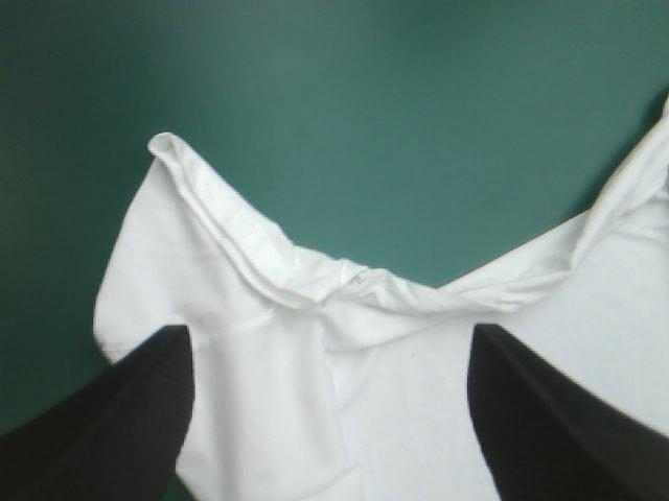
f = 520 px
what is distance of point 280,457 to the camera
Options: 1.00 metres | 0.33 metres | 0.57 metres | 1.76 metres
Answer: 0.33 metres
What's the depth of point 345,232 in this frame?
Options: 0.38 metres | 0.20 metres
Answer: 0.38 metres
From where this photo was taken, how far away is point 462,460?
Options: 0.35 metres | 0.20 metres
Answer: 0.35 metres
Which is the more faraway one, point 351,141 or point 38,444?
Options: point 38,444 | point 351,141
Answer: point 351,141
the depth at the T-shirt at 439,397?
Options: 0.35 metres | 0.60 metres
Answer: 0.35 metres
How far off is point 38,444 from the T-shirt at 439,397?
Options: 0.32 metres | 0.48 metres
Answer: 0.32 metres
What's the depth of point 101,297 in this frame?
Options: 1.89 metres | 0.35 metres | 0.61 metres | 1.07 metres
Answer: 0.35 metres
Estimate how far from the lens point 456,344 is.
Options: 0.68 metres | 1.25 metres | 0.20 metres | 0.37 metres
Answer: 0.37 metres
